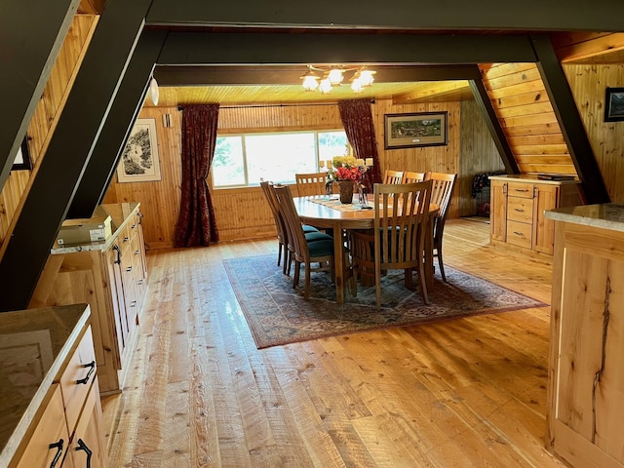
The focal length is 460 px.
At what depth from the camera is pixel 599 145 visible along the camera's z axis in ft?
15.0

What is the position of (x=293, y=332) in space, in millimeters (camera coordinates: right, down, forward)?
(-132, 726, 3367)

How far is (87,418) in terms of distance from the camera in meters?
1.36

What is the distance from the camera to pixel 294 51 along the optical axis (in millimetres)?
3596

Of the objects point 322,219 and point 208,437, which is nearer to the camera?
point 208,437

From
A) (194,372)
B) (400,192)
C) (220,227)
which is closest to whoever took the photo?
(194,372)

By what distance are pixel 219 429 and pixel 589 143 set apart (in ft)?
14.3

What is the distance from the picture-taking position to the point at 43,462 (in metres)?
0.97

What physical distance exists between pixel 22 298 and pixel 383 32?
10.5 feet

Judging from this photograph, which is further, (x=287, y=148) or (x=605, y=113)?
(x=287, y=148)

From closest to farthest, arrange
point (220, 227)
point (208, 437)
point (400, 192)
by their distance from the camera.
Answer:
point (208, 437), point (400, 192), point (220, 227)

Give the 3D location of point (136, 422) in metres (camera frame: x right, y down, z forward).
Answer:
(-0.89, 0.95, 2.32)

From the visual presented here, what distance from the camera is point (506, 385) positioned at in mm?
2518

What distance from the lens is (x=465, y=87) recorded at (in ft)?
19.2

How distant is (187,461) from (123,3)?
2.04 metres

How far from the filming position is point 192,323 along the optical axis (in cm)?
368

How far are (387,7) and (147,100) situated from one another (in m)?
4.55

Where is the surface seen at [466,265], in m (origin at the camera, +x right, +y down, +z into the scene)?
(1.70, 0.35, 5.05)

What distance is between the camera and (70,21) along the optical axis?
140 centimetres

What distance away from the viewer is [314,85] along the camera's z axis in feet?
13.6

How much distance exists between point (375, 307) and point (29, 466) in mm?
3134

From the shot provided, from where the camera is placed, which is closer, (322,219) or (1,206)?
(1,206)

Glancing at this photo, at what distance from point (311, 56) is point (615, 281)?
278cm
